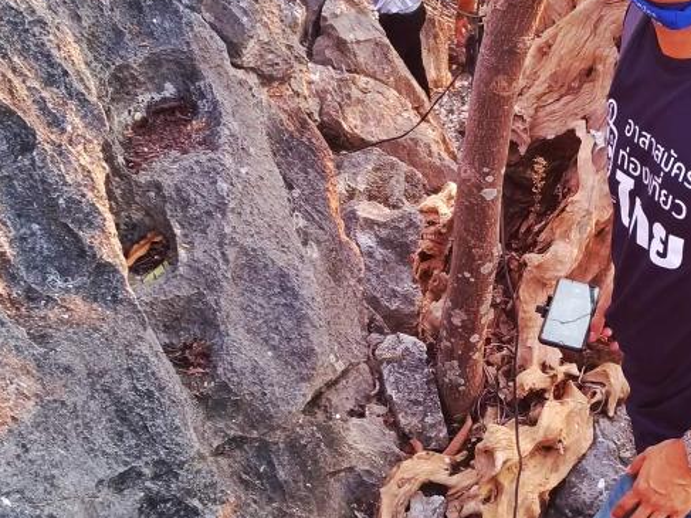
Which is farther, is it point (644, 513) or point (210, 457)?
point (210, 457)

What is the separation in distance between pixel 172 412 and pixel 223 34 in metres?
1.64

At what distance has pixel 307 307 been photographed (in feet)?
10.2

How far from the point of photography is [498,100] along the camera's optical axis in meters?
3.06

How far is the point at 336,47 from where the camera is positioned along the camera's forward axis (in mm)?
5844

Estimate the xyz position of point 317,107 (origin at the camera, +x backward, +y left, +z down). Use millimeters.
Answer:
(-4692, 117, -749)

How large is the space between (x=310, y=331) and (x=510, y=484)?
0.87 meters

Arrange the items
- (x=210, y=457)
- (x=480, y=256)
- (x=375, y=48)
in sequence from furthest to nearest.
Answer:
(x=375, y=48) > (x=480, y=256) > (x=210, y=457)

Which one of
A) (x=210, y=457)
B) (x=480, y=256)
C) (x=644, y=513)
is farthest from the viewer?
(x=480, y=256)

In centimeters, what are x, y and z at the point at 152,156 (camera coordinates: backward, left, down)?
(-304, 58, -31)

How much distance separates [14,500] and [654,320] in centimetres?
157

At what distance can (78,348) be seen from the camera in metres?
2.58

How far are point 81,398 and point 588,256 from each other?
2230 millimetres

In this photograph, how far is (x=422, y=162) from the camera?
490cm

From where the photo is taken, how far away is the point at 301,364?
3035 millimetres

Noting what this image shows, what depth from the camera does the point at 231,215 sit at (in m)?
3.03

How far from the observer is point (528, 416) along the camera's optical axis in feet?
11.1

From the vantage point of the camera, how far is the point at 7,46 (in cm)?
270

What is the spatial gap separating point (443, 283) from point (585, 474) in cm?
115

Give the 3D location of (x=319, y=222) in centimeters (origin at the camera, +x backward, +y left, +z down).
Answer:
(-335, 8, -13)

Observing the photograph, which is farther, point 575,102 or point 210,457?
point 575,102

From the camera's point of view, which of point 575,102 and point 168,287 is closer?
point 168,287

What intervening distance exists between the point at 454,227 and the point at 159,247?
101 centimetres
